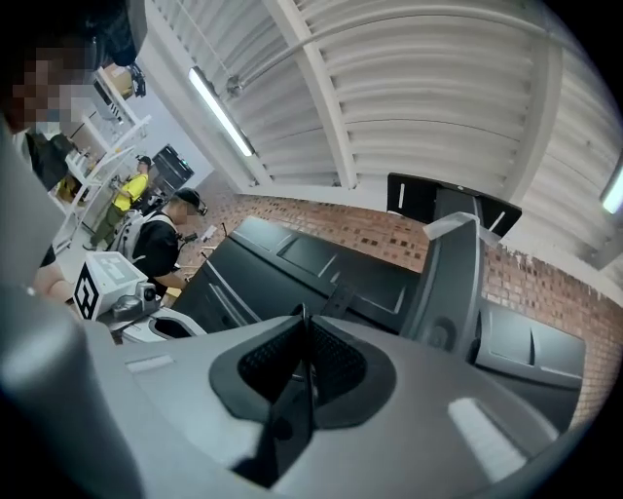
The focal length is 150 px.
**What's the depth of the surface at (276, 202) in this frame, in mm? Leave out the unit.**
1701

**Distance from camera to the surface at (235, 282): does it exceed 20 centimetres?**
yes

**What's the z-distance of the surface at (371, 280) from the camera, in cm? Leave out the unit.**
25.6

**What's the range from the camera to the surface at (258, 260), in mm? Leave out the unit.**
366

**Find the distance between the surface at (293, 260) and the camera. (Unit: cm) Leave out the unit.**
33.6

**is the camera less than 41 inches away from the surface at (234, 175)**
no

